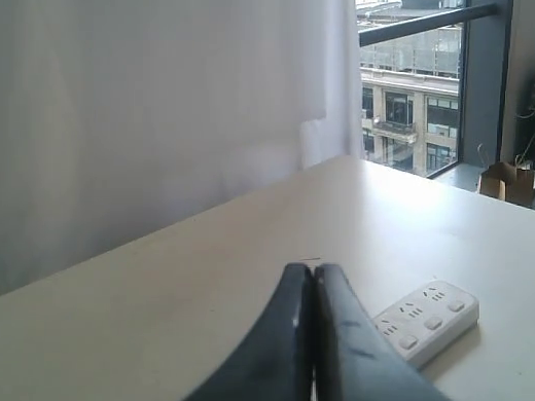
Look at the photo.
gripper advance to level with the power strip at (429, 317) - 13 in
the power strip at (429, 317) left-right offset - 5 in to the right
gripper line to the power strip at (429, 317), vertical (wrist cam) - 10 in down
